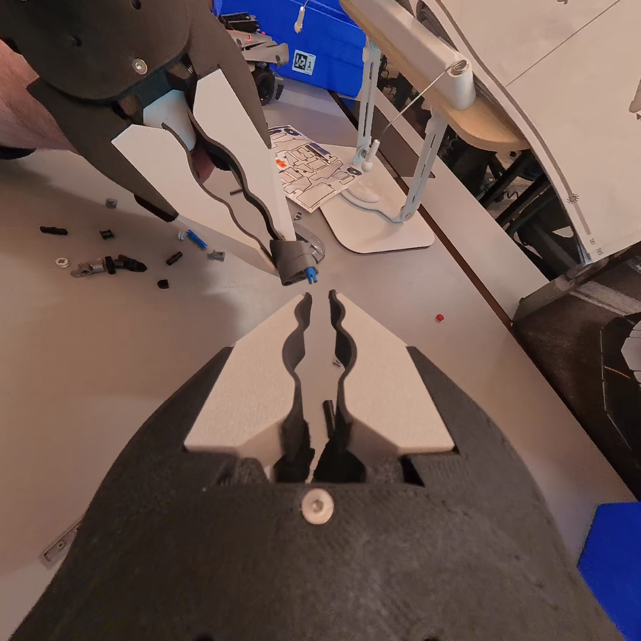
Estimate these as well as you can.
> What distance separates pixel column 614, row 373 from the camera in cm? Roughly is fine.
approx. 27 centimeters
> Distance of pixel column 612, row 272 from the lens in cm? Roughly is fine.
approx. 26 centimeters
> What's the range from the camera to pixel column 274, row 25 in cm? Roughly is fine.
approx. 45 centimeters
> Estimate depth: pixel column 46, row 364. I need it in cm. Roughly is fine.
approx. 18 centimeters
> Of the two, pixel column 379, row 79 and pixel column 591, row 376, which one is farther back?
pixel column 379, row 79
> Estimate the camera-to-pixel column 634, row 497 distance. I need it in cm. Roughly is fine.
approx. 27 centimeters
